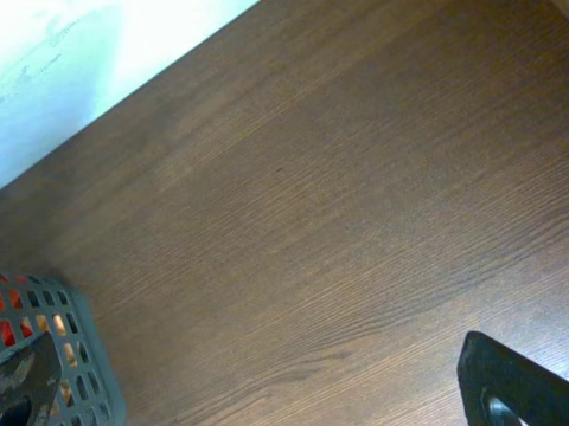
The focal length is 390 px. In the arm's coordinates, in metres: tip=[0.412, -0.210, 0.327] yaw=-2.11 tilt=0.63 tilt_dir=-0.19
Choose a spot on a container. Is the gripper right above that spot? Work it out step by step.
Container: at (6, 320)
Spot straight below the gripper: (339, 291)
Gap right in the picture ≈ -0.303 m
Gap up in the picture ≈ -0.026 m
Picture right, in the arm's axes = (cos(yaw), sin(yaw)) = (cos(-2.11), sin(-2.11)) = (-0.513, -0.858)
Picture up, in the arm's axes = (-sin(yaw), cos(yaw)) = (0.858, -0.513)
Move = gap right × picture right + gap up × picture up = -0.303 × (-0.513, -0.858) + (-0.026) × (0.858, -0.513) = (0.133, 0.273) m
Goal = tip + move = (0.412, -0.210) + (0.133, 0.273) = (0.545, 0.063) m
Distance to move = √(0.133² + 0.273²) = 0.304 m
Lined up (within 0.02 m)? 0.304 ≥ 0.02, so no
